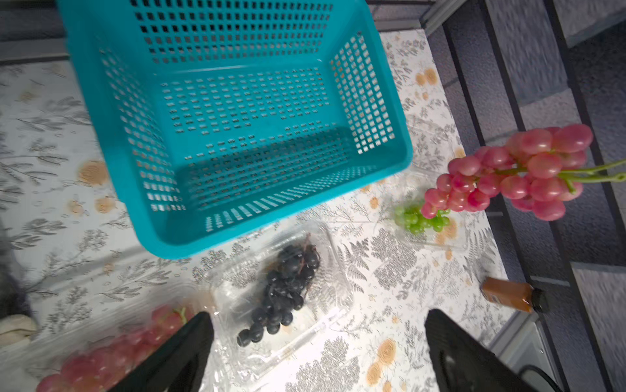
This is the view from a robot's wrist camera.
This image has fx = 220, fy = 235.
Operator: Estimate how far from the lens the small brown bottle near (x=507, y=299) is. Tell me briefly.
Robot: Depth: 0.468 m.
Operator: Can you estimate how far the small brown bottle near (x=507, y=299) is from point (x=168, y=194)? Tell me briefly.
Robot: About 0.650 m apart.
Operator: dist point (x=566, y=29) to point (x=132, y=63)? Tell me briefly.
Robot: Straight line: 0.701 m.
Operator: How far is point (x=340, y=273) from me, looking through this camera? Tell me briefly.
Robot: Looks like 0.379 m.
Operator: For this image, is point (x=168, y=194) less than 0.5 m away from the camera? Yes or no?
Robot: yes
